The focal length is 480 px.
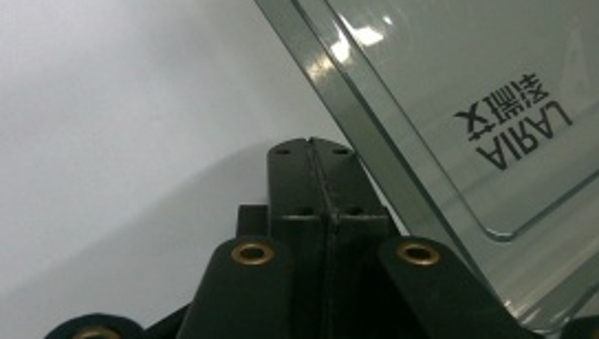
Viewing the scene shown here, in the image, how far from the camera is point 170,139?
10.7 cm

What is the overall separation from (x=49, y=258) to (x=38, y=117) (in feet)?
0.102

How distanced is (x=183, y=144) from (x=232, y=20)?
0.037 meters

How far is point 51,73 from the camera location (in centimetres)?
10.5

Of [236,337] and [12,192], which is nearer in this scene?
[236,337]

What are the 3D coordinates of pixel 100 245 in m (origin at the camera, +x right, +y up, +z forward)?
(-0.041, -0.016, 0.095)

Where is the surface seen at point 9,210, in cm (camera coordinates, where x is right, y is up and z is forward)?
(-5.8, -0.8, 9.2)

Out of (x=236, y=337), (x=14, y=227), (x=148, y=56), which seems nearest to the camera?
(x=236, y=337)

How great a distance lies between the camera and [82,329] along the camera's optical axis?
0.059 m

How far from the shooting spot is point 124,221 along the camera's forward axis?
0.321 feet

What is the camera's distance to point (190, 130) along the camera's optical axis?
10.9 centimetres

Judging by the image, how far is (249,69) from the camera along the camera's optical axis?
12.0cm

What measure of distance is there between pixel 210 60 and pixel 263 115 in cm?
2.1

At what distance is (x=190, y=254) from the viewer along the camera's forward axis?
0.099 metres

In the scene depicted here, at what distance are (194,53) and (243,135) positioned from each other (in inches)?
0.97

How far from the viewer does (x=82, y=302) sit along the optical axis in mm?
90

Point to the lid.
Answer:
[512,128]

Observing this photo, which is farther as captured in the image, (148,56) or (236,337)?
(148,56)
